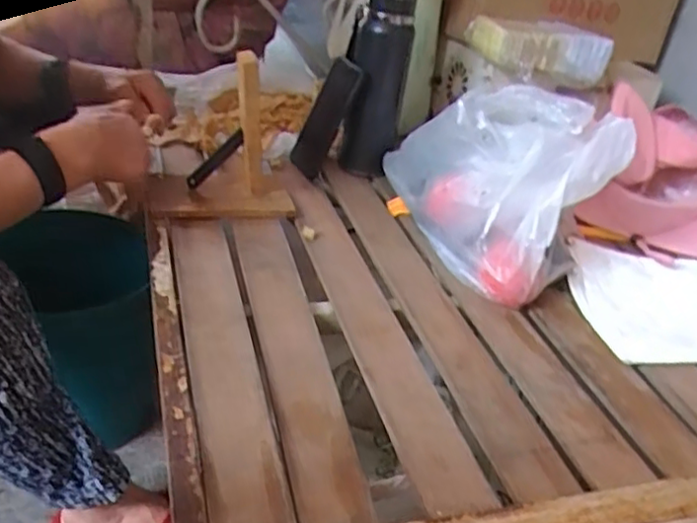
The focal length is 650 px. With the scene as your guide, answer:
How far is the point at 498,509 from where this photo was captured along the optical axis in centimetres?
49.1

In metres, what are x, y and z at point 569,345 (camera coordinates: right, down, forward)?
(0.234, 0.090, 0.694)

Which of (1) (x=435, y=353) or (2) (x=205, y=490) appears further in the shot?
(1) (x=435, y=353)

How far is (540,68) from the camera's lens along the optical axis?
3.336ft

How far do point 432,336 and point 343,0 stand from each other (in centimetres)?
81.3

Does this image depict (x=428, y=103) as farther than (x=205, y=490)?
Yes

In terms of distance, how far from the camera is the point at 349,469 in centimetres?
51.8

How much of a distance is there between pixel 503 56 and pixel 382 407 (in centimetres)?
65.6

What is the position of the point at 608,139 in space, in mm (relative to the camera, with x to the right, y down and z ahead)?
(278, -130, 700)

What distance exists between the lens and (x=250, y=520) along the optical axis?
465mm

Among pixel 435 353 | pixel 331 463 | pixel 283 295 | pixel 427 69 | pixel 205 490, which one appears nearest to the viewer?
pixel 205 490

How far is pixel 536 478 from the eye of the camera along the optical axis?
0.534 m

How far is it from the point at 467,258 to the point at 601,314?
0.529 feet

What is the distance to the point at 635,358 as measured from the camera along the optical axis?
680 mm

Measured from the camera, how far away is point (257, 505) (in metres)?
0.475

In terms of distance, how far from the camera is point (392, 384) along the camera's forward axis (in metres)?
0.610

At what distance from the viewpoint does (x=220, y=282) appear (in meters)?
0.678

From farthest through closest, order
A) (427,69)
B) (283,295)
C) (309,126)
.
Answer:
(427,69), (309,126), (283,295)

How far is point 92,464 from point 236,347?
22.5 cm

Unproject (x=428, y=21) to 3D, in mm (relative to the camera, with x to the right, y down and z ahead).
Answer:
(134, -401, 1092)

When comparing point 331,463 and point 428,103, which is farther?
point 428,103

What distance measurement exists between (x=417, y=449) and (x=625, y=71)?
0.795 m

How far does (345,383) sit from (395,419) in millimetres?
259
